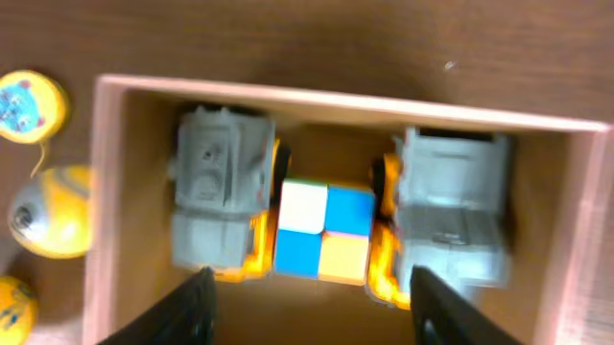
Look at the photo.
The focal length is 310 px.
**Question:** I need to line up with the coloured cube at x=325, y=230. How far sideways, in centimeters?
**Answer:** 1.1 cm right

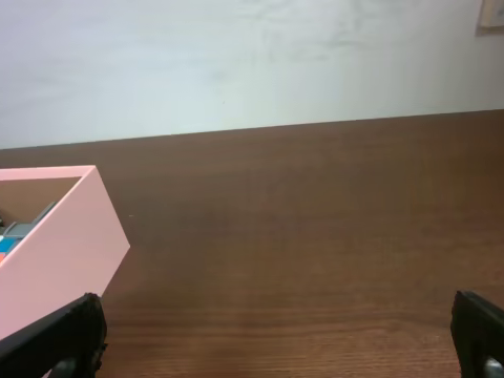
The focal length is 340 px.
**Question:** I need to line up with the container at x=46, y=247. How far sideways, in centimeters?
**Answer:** 16.6 cm left

